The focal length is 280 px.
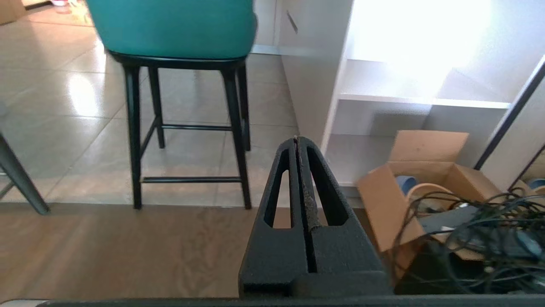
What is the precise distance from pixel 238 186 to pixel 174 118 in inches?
25.53

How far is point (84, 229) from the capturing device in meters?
0.919

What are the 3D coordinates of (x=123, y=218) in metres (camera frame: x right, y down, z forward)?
(-0.537, 0.223, 0.967)

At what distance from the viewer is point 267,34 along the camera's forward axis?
2.457 meters

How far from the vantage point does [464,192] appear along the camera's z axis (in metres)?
0.922

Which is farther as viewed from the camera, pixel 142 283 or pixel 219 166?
pixel 219 166

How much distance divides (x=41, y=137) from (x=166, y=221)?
0.860 metres

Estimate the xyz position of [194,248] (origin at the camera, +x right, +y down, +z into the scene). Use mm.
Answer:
(-263, 306, 898)

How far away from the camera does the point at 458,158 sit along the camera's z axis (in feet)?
3.494

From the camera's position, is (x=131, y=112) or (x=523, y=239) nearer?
(x=523, y=239)

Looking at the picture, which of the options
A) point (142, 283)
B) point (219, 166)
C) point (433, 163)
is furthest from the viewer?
point (219, 166)

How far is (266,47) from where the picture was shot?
8.327 ft

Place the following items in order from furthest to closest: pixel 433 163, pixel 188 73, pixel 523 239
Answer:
pixel 188 73, pixel 433 163, pixel 523 239

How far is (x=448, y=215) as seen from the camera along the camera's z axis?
78.0 cm

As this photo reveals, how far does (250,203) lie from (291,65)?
3.290ft

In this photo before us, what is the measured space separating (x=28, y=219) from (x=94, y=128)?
1.932 ft

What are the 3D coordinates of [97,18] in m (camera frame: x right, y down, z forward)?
(-0.403, -0.309, 0.615)

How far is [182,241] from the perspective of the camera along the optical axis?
915 millimetres

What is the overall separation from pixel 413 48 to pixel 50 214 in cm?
147.7

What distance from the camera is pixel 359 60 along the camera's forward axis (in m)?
1.070

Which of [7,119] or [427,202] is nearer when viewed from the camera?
[427,202]

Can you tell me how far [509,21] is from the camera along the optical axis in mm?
869

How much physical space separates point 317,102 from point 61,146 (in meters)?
1.182
